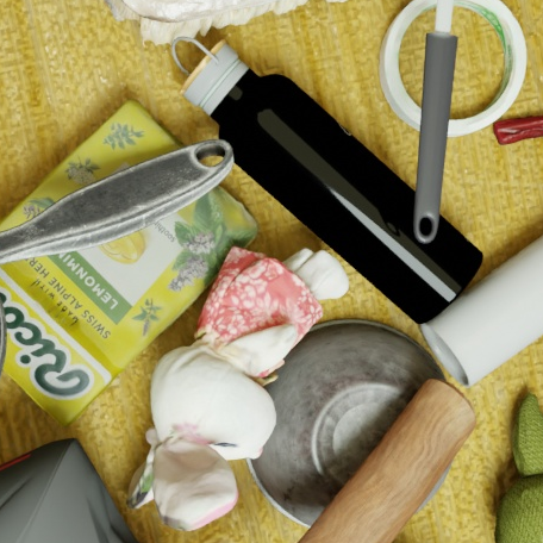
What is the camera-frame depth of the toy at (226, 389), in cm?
65.5
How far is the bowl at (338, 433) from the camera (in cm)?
69.7
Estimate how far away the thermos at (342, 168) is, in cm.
68.1
